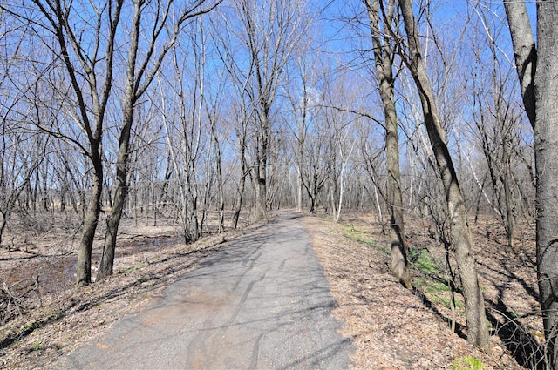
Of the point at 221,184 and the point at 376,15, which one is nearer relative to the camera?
the point at 376,15

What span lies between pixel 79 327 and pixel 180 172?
9.44 metres

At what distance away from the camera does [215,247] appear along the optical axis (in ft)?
28.7

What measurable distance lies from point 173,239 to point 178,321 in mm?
12176

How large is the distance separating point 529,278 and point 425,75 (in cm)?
742

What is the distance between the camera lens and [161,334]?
357 cm

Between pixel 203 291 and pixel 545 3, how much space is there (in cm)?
572

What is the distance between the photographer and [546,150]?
291cm

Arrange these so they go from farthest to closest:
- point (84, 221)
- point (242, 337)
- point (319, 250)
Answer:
point (319, 250) → point (84, 221) → point (242, 337)

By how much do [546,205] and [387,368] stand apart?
2.28 metres

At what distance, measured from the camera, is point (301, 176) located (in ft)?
71.4

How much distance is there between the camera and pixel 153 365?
2984 millimetres

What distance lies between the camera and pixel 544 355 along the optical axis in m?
2.63

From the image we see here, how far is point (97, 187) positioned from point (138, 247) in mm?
7625

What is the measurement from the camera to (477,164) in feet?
71.3

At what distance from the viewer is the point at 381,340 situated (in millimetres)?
3520

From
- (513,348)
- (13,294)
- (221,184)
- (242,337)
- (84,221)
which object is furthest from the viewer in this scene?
(221,184)

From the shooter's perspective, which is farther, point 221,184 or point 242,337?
point 221,184

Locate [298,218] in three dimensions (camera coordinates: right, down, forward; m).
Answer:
(1.20, 2.08, 17.95)

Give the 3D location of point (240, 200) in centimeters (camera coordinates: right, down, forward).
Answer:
(-194, 79, 1468)

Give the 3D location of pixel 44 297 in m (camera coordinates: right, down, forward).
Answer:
(-4.97, 2.38, 6.20)

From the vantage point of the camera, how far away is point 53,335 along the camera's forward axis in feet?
12.1
